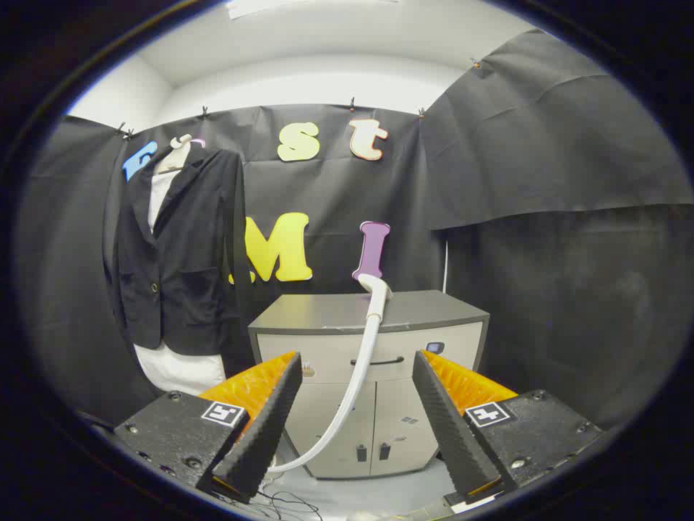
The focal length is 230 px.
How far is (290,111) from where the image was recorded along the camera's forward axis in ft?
3.021

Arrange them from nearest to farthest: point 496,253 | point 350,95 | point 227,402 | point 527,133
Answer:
point 227,402 < point 527,133 < point 496,253 < point 350,95

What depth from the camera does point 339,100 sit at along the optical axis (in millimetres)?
943

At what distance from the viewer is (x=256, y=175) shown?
918mm

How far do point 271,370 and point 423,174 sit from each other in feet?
3.467

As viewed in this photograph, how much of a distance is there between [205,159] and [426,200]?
0.873m

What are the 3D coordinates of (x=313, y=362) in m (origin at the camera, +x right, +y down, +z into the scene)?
(-0.075, 0.249, 0.450)

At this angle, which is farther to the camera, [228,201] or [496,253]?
[496,253]

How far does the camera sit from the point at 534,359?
1.383 ft

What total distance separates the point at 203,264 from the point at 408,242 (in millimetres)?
801

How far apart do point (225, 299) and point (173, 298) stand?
143 mm

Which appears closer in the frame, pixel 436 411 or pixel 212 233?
pixel 436 411

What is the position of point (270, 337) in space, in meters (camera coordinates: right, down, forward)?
(-0.162, 0.184, 0.446)

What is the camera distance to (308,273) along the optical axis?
0.963 m

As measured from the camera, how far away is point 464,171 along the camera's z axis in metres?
0.668

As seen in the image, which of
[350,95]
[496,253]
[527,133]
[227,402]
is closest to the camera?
[227,402]

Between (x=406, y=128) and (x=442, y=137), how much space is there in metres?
0.264

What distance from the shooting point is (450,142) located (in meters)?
0.729

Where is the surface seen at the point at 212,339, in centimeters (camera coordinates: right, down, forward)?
(-32.7, 21.2, 45.9)

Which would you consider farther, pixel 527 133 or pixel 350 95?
pixel 350 95

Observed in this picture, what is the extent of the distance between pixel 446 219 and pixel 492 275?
310mm

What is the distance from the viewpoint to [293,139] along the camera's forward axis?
933mm

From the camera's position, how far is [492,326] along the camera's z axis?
2.076 feet
